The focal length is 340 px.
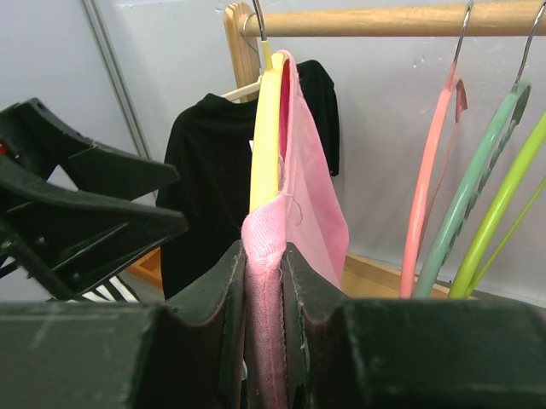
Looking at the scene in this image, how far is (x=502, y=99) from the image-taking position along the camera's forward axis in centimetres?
53.7

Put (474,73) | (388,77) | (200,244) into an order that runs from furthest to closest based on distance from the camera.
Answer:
(388,77), (474,73), (200,244)

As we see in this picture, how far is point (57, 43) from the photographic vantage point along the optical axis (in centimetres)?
76.8

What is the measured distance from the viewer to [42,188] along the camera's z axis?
6.95 inches

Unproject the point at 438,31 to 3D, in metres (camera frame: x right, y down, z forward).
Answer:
(0.165, -0.172, 0.321)

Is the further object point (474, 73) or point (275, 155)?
point (474, 73)

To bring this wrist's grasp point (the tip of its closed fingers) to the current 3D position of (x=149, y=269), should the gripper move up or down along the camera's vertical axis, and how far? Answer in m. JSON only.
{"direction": "down", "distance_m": 0.141}

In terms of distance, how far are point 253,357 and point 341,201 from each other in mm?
724

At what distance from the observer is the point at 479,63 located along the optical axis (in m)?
0.527

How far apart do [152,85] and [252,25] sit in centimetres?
53.5

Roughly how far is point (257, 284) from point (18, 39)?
87.5cm

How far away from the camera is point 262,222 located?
127 mm

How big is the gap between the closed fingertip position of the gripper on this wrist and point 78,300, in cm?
13.0

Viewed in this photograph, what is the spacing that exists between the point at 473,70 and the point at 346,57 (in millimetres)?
211

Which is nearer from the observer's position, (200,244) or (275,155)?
(275,155)

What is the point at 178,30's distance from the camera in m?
0.753

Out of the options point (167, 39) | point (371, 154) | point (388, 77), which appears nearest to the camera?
point (388, 77)

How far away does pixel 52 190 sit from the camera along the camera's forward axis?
0.181 meters

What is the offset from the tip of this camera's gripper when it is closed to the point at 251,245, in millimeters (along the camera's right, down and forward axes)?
(-4, -4, -25)

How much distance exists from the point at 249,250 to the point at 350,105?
0.608m

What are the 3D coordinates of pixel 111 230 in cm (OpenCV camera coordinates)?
(-9.5, 1.3, 20.1)

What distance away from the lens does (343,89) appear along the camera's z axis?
0.655 metres

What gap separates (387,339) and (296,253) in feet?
0.302

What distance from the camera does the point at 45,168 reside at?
0.786ft

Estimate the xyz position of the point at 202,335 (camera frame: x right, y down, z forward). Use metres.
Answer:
(-0.009, 0.018, 0.046)

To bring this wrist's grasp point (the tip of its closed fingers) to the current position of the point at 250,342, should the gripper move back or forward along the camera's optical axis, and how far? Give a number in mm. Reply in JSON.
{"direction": "back", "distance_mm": 35}

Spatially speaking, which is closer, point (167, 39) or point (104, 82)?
point (167, 39)
